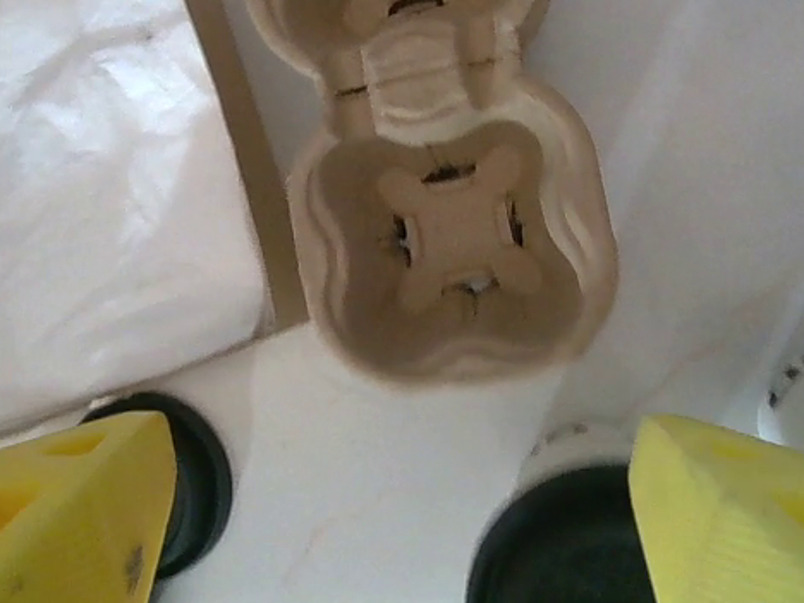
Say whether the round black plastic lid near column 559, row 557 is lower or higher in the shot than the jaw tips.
Lower
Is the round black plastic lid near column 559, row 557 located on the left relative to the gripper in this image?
No
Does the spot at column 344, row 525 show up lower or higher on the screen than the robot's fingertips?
Lower
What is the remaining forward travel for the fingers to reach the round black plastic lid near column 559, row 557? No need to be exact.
5 cm
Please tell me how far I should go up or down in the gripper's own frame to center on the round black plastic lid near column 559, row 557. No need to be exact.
Down by 9 cm
